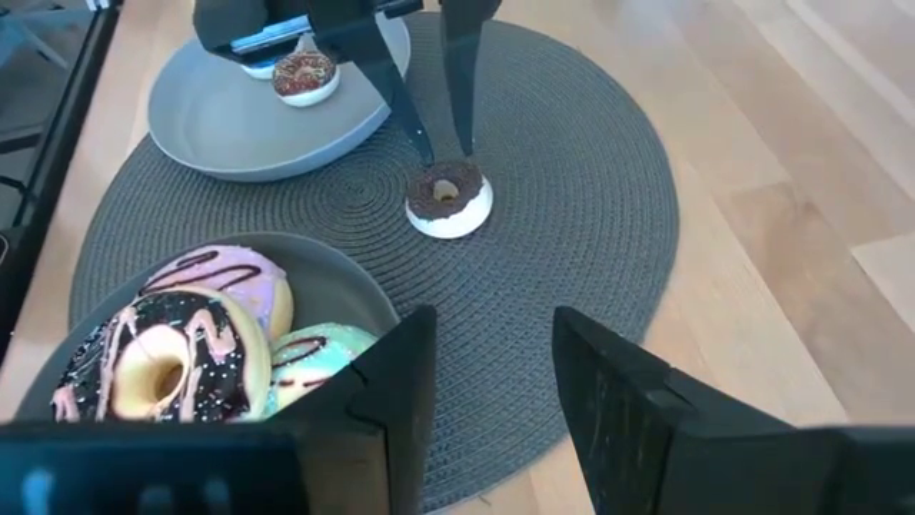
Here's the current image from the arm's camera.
Operator: Distance of the light grey plate seen at 246,138 from the gripper fingertips in cm? Digits only.
Robot: 28.4
Operator: Distance of the chocolate-drizzled donut seen at 169,365 from the gripper fingertips in cm? Digits only.
Robot: 15.4
